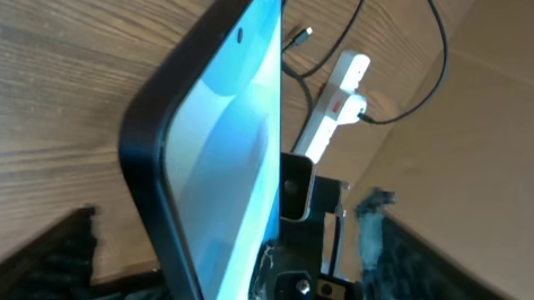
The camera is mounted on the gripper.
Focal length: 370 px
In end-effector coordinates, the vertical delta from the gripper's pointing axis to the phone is 0.038 m up.
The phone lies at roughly 0.067 m from the camera.
